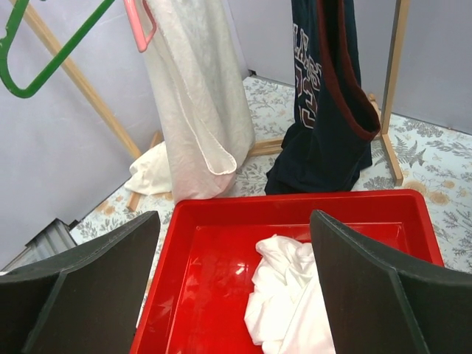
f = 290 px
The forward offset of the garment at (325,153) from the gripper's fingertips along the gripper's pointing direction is 23.5 centimeters.
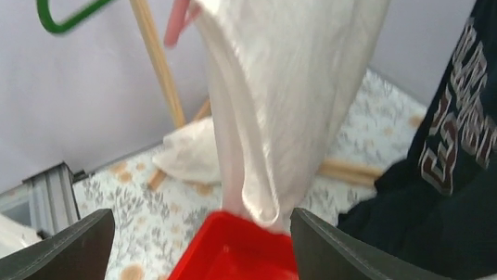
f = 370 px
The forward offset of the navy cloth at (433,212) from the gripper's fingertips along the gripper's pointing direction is 14.0 centimeters.
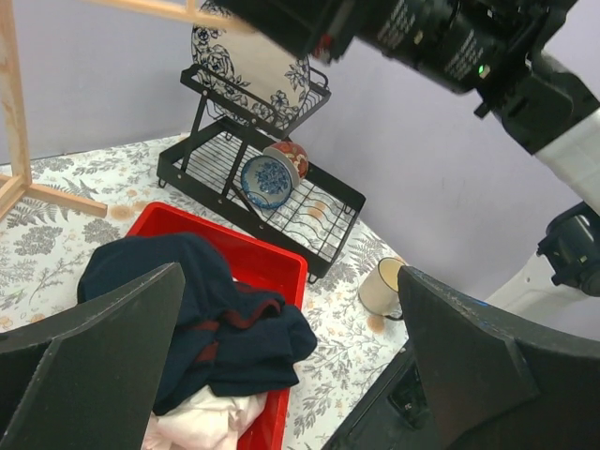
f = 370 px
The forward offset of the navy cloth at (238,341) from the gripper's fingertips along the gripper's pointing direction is 10.9 centimeters.
